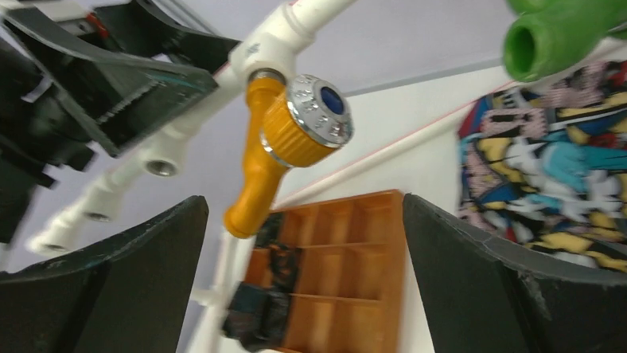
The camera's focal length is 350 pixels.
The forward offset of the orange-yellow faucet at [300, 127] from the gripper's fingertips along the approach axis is 25 millimetres.
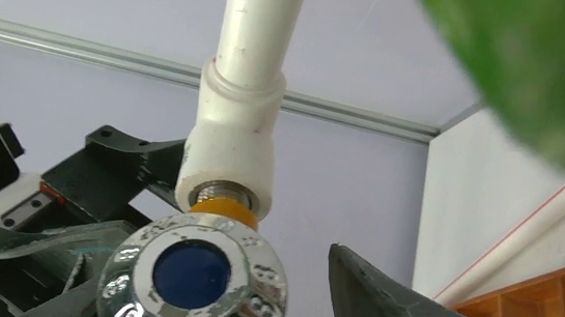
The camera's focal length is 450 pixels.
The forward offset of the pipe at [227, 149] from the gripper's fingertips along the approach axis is 39 millimetres.
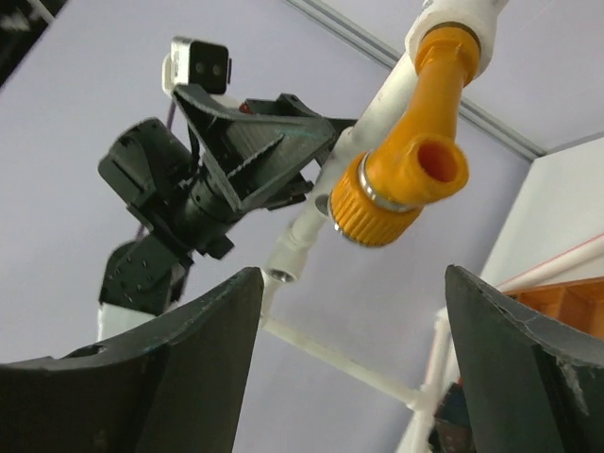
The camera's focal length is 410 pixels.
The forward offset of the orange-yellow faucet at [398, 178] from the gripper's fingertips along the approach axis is 9 millimetres.
